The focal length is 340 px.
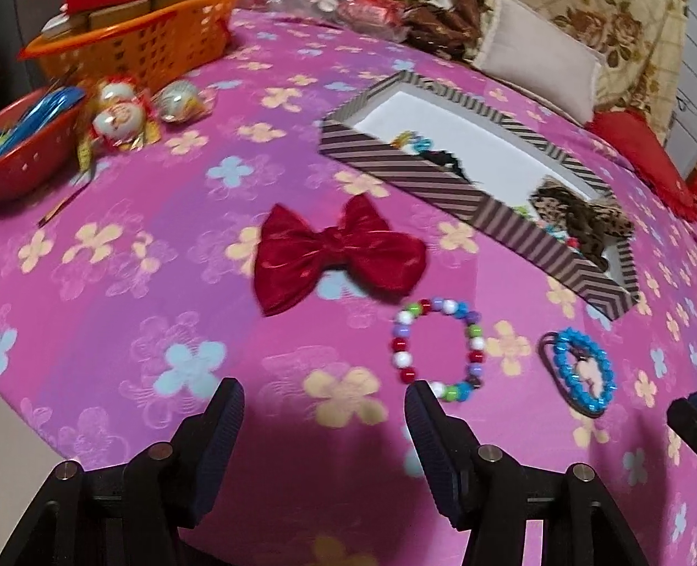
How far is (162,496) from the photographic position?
0.055 metres

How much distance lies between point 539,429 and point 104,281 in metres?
0.299

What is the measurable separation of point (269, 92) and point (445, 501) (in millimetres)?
394

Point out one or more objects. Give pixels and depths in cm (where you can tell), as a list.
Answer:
- pink flowered cloth (108,299): 17.3 cm
- blue bracelet (582,371)
- red bow (339,252): 20.3 cm
- bead bracelet (438,346)
- brown hair tie (546,342)

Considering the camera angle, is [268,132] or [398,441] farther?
[268,132]

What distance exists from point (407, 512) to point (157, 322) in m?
0.173

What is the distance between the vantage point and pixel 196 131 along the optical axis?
288 mm

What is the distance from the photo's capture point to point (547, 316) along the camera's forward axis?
236 mm

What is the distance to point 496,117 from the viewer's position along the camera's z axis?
0.382 meters

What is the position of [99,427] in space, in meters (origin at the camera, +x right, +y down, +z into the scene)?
(-0.130, 0.074, 0.130)

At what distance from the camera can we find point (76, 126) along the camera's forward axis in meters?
0.212

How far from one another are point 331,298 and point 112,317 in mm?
136

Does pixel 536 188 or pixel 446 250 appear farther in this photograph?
pixel 536 188

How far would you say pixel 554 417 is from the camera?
0.611 feet

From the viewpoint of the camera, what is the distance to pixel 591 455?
0.173m

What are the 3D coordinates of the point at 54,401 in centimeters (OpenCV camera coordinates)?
(-16.5, 6.4, 12.9)

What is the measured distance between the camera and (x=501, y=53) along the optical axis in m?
0.738

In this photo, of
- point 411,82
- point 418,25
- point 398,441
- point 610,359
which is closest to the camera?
point 398,441
